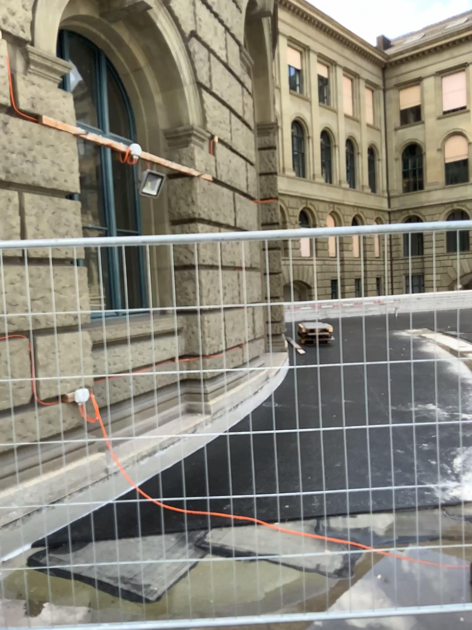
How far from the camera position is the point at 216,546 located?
3.40 meters

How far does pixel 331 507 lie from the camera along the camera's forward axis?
3775 millimetres

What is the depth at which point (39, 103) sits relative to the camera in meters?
3.73

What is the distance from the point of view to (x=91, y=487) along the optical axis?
12.9ft

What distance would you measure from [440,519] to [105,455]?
8.15ft

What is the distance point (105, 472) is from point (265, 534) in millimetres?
1354

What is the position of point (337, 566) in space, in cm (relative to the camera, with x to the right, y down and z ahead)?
(60, 151, 309)

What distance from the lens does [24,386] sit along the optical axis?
3516 millimetres

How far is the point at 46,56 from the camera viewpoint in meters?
3.79

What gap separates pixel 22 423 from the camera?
354 cm

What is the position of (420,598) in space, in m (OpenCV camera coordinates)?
(1.00, 1.55, 2.81)

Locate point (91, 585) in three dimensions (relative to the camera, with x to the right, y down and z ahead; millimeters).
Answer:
(-851, 1587, 3018)

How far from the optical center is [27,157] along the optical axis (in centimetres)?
361

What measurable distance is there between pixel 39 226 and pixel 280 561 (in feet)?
9.14

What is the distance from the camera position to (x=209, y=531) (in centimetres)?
361
